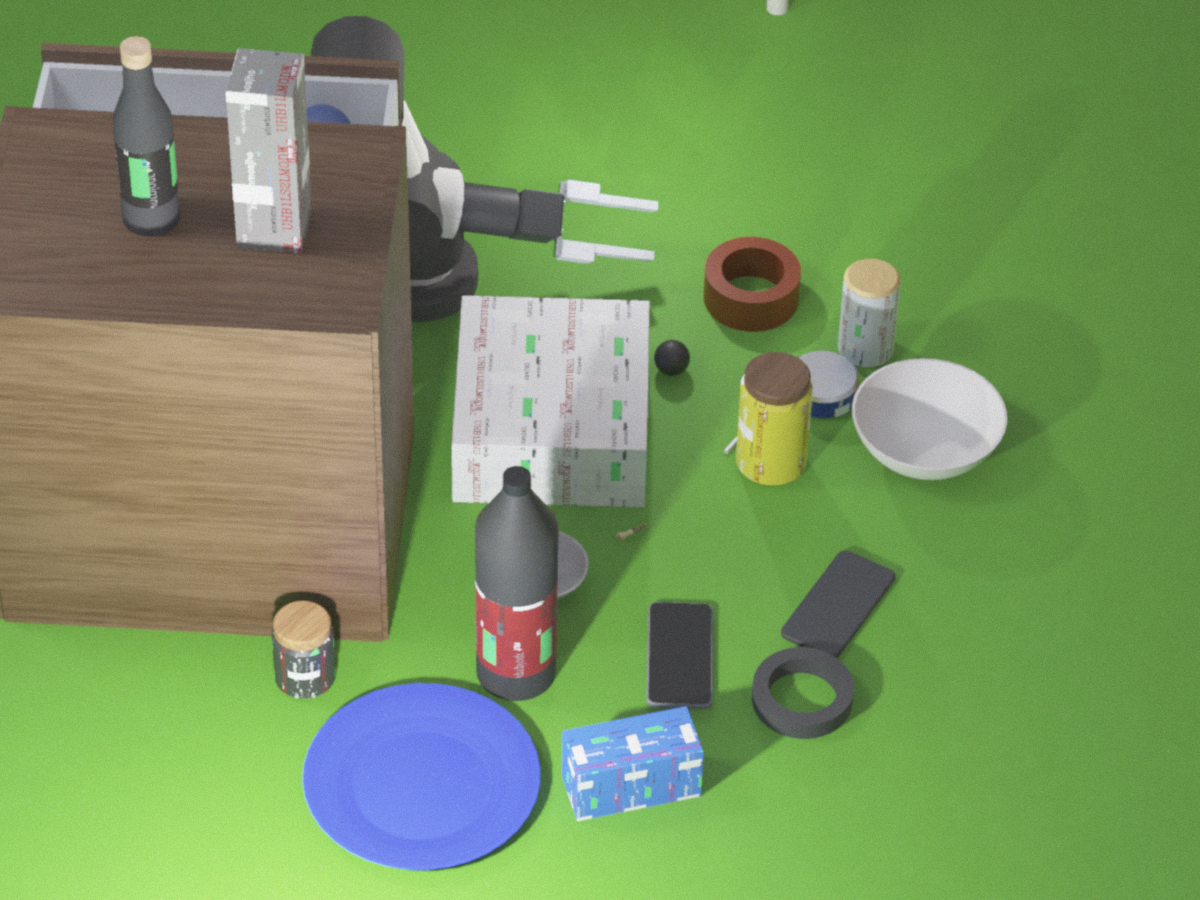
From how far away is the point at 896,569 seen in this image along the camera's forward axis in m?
4.186

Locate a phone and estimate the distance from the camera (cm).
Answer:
(680,655), 408.2 cm

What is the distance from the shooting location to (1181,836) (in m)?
3.933

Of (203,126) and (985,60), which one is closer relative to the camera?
(203,126)

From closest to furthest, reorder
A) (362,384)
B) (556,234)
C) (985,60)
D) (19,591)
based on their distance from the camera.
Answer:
1. (362,384)
2. (19,591)
3. (556,234)
4. (985,60)

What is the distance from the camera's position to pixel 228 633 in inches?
161.49

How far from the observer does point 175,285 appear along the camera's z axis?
3.797m

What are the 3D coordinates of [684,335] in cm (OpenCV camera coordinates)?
(10.1, -13.7, 443.7)

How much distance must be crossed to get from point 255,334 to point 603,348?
63.1cm

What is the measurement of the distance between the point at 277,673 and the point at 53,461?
1.118 ft

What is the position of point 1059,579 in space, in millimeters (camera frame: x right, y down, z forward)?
(516, 145, 4180)

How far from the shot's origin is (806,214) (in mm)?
4587

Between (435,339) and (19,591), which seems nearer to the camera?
(19,591)

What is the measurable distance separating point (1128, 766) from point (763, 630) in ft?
1.408

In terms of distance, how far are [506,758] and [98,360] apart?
61.4 centimetres

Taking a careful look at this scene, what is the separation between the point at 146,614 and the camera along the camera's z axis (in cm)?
408.6

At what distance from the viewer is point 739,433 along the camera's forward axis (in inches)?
167.16

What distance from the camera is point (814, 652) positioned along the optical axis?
4.068 meters

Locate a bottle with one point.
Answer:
[516, 591]
